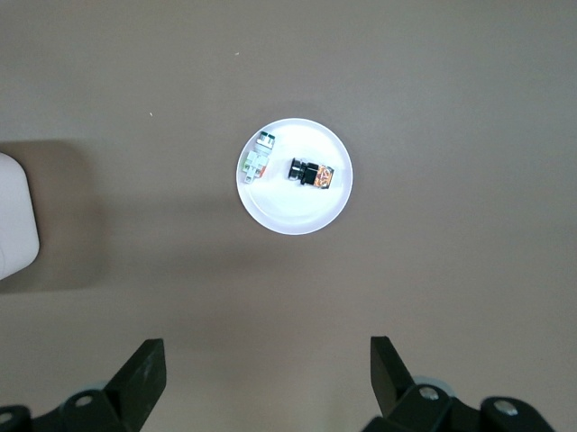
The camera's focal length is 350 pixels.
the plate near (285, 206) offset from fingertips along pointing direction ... 42 centimeters.
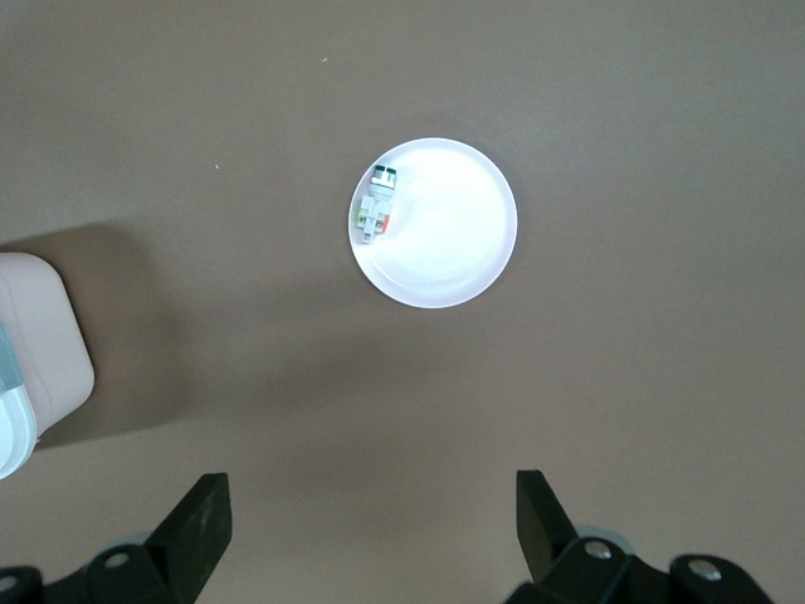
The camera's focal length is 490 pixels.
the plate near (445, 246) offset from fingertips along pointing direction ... 40 centimeters.
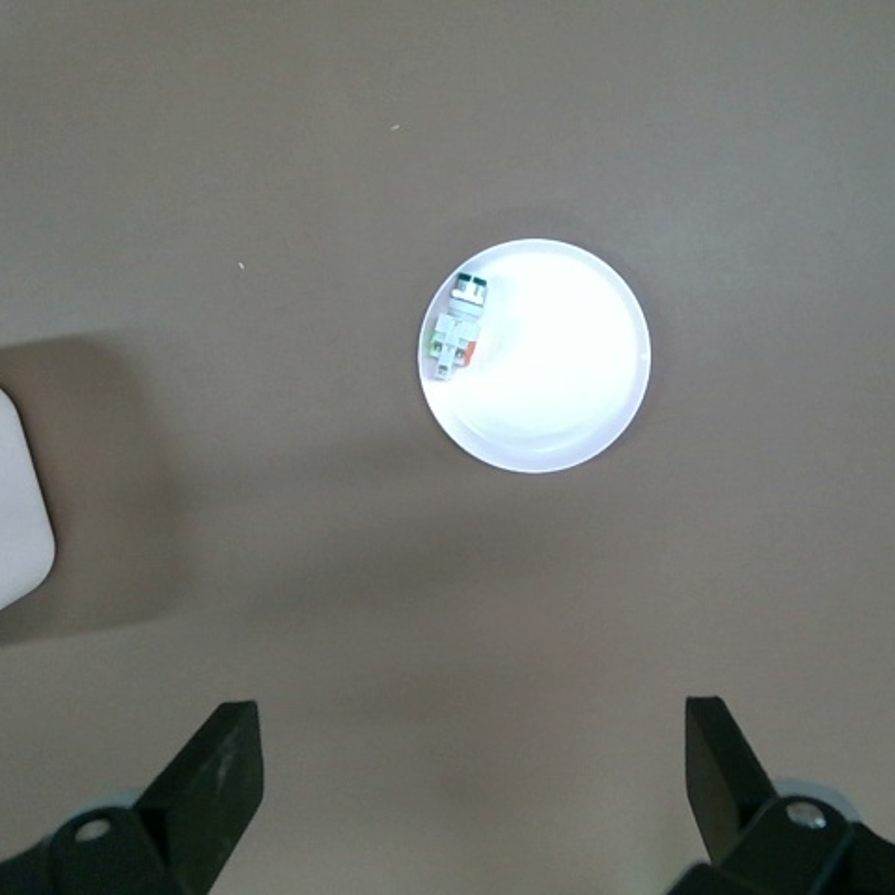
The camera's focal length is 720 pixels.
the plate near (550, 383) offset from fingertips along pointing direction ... 44 centimeters.
